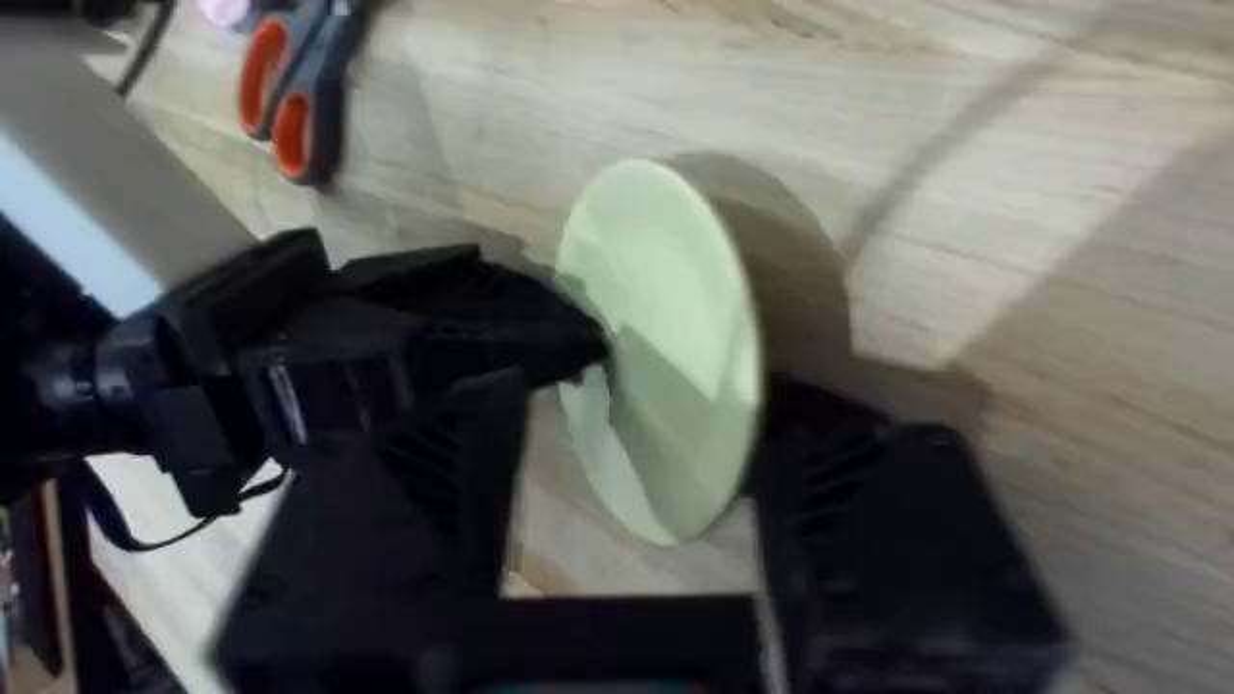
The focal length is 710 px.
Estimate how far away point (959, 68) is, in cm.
16.9
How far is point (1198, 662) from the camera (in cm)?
15.9
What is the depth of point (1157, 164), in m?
0.149
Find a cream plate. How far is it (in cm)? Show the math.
Location: (660, 373)
Edge pixels: (658, 162), (665, 543)
Size in the image = √((665 - 658)² + (543 - 162)²) = 381 px
Physical size ≈ 11.1 cm
Distance from the camera = focal length · physical size / size in the image = 710 · 11.1 / 381 = 20.7 cm
